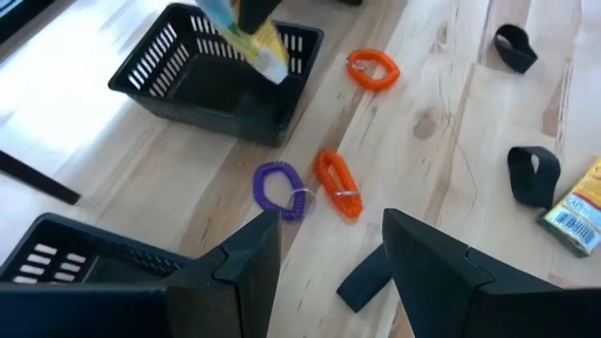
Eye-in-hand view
### Scanning this photo from top to bottom, which do you reach first, the black strap seen at (516, 52) or the purple coil seen at (291, 215)?
the black strap

### If you numbered the black strap seen at (516, 52) and the orange coil seen at (345, 196) from right to left, which would get number 1: the black strap seen at (516, 52) or the orange coil seen at (345, 196)?
the black strap

### Were the photo printed and hung upside down on a wall, which of the black strap seen at (516, 52) or the orange coil seen at (345, 196) would be seen nearer the ceiling?
the orange coil

### After releasing the orange coil seen at (345, 196), which way in the camera image should the wrist move to get to the black strap seen at (516, 52), right or left?
right

